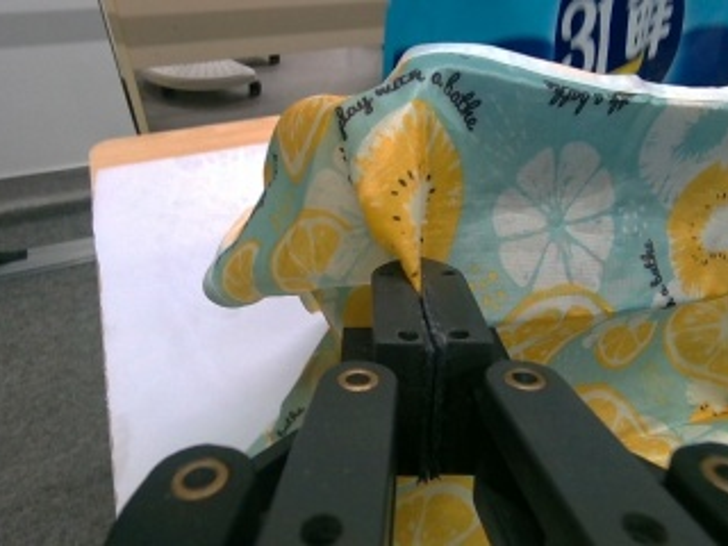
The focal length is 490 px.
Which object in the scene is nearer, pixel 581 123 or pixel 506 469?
pixel 506 469

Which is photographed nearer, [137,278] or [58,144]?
[137,278]

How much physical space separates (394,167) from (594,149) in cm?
5.6

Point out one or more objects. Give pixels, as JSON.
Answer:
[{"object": "blue packet", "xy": [608, 35]}]

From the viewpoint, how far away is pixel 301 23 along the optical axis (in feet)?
4.691

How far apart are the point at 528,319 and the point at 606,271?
0.091ft

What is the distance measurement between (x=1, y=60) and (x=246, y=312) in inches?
49.78

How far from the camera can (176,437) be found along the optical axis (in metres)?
0.260

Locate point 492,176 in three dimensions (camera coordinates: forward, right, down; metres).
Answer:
(0.118, 0.031, -0.023)

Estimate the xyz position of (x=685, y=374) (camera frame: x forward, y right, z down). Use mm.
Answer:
(170, 112, 35)

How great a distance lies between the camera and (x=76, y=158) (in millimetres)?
1380

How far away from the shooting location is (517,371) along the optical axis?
0.237ft

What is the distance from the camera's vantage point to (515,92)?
10.2 centimetres

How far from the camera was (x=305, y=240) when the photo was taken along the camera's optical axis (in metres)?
0.132

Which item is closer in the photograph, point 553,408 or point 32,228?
point 553,408

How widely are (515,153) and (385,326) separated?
0.194 feet

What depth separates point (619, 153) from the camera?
0.404 feet

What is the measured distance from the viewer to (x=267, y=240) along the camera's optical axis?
6.05 inches
